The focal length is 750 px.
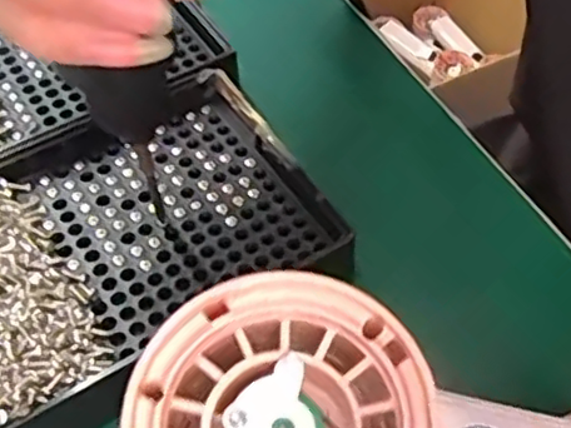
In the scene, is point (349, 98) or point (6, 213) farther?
point (349, 98)

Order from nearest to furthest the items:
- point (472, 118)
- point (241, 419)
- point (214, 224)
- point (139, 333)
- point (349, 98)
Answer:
point (241, 419)
point (139, 333)
point (214, 224)
point (349, 98)
point (472, 118)

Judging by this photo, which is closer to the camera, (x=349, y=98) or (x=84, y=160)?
(x=84, y=160)

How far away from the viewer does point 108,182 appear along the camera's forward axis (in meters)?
0.248

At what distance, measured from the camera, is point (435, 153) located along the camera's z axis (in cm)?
28.7

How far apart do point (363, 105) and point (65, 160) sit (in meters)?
0.116

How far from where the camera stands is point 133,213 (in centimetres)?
23.9

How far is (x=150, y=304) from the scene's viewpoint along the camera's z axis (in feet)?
0.722

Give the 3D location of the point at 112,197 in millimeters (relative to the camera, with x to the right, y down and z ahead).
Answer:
(-55, -5, 244)

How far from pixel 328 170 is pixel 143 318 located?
108 mm

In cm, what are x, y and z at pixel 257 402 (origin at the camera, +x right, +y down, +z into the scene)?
(-0.6, 4.0, 15.8)

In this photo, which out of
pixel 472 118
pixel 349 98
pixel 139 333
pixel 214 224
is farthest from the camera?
pixel 472 118

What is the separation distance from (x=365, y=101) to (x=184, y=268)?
0.112 meters

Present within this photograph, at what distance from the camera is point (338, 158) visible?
0.296 metres

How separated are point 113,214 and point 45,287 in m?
0.034

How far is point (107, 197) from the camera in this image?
244mm

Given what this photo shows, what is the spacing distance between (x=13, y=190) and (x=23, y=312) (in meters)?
0.050

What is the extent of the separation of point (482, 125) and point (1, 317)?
313 mm

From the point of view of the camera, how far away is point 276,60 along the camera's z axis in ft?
0.986

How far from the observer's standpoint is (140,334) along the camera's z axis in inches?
8.41

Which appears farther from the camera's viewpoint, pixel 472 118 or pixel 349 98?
pixel 472 118

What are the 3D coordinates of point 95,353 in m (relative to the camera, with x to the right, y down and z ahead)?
(-0.052, 0.039, 0.208)

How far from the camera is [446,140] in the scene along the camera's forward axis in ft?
0.939
